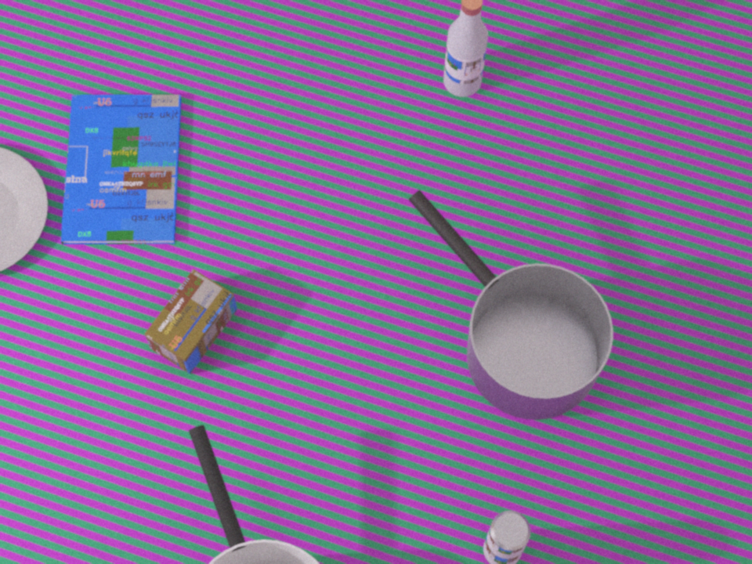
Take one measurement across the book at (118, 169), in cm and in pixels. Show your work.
Actual span: about 16.9 cm
Endpoints: (66, 167), (177, 172)
Apparent span = sqrt((177 - 66)^2 + (172 - 167)^2) = 111 px
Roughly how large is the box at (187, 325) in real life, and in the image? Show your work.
Actual span: about 12.9 cm
Endpoints: (164, 357), (218, 284)
Apparent span = sqrt((218 - 164)^2 + (357 - 284)^2) = 91 px
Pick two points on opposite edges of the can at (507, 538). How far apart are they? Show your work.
Actual span: about 5.1 cm
Endpoints: (488, 532), (525, 545)
Apparent span = sqrt((525 - 488)^2 + (545 - 532)^2) = 39 px
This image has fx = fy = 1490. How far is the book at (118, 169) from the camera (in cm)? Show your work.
Distance from the camera = focal length * actual span / apparent span = 1490 * 16.9 / 111 = 226.9 cm
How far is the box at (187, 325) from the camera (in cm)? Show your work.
Distance from the camera = focal length * actual span / apparent span = 1490 * 12.9 / 91 = 211.2 cm
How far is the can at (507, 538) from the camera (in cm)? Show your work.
Distance from the camera = focal length * actual span / apparent span = 1490 * 5.1 / 39 = 194.8 cm
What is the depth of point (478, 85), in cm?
233.0
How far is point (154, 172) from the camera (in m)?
2.27
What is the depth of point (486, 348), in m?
2.18
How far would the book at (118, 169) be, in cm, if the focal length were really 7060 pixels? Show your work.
Distance from the camera = focal length * actual span / apparent span = 7060 * 16.9 / 111 = 1074.9 cm
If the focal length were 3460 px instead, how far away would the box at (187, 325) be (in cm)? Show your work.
Distance from the camera = focal length * actual span / apparent span = 3460 * 12.9 / 91 = 490.5 cm
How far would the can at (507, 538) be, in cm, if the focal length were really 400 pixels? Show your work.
Distance from the camera = focal length * actual span / apparent span = 400 * 5.1 / 39 = 52.3 cm
